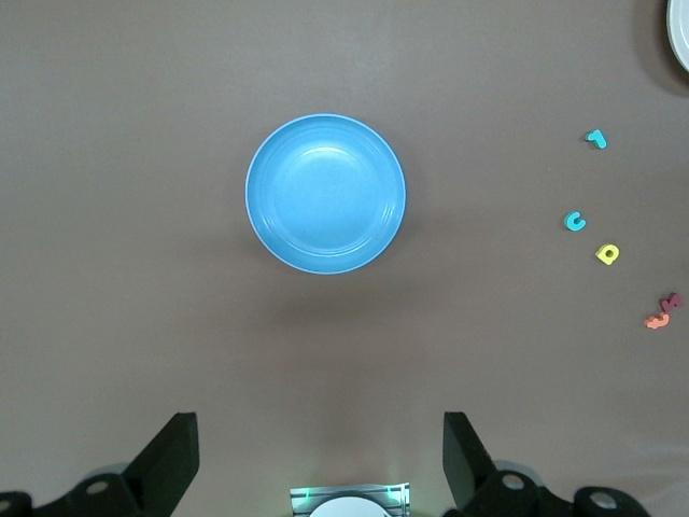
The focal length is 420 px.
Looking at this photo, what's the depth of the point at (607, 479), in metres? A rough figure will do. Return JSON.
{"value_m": 0.68}
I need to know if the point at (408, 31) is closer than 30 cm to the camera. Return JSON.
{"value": false}
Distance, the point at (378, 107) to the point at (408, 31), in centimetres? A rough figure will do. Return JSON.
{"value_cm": 9}
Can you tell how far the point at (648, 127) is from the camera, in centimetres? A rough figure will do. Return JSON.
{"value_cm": 52}
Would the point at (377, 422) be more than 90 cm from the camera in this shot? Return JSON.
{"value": false}
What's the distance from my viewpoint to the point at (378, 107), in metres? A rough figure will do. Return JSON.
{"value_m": 0.51}
